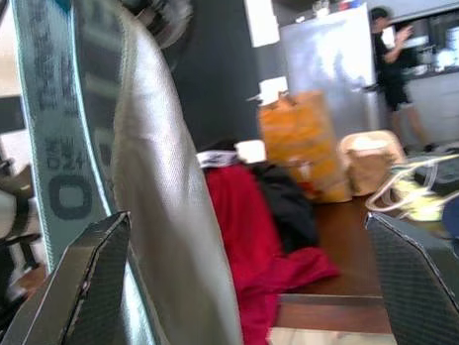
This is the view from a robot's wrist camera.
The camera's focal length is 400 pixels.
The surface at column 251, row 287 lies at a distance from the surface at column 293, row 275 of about 7 cm.
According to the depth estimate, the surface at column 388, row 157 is 94 cm from the camera.
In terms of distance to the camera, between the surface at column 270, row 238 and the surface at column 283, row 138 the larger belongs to the surface at column 283, row 138.
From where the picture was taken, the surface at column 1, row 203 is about 31 cm away.
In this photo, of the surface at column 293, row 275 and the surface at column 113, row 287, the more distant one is the surface at column 293, row 275.
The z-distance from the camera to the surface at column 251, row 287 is 62 cm.
